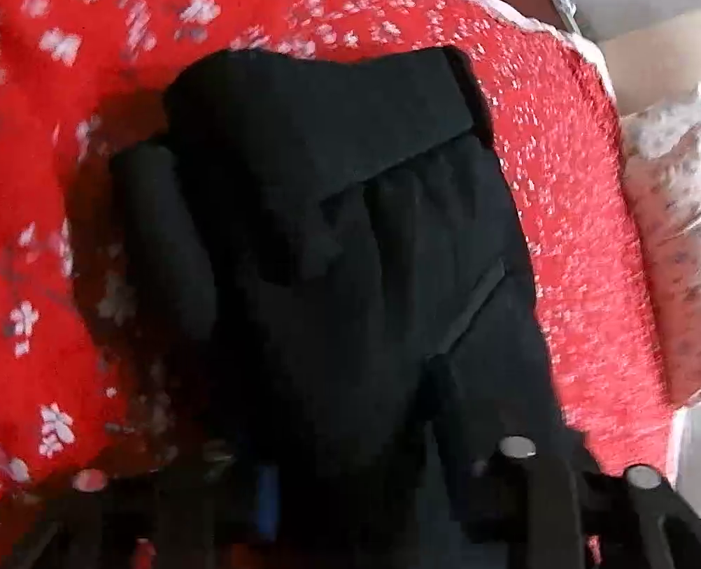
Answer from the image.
Query: What's the distance to the spot at (624, 326) from the camera position in millimeters? Reply in plain English.
Result: I'd say 608 millimetres.
Query: What's the distance to the spot at (172, 481) from the camera position in millimeters? Reply in plain English.
Result: Around 72 millimetres.
Query: how far away is the spot at (154, 103) from the camera in this shot
Give it in millimeters. Reply in plain English.
Result: Estimated at 100 millimetres.
Query: Judging from the image, how far is the spot at (376, 212) from the spot at (419, 148) in millimeters? Reply in plain English.
Result: My estimate is 33 millimetres.
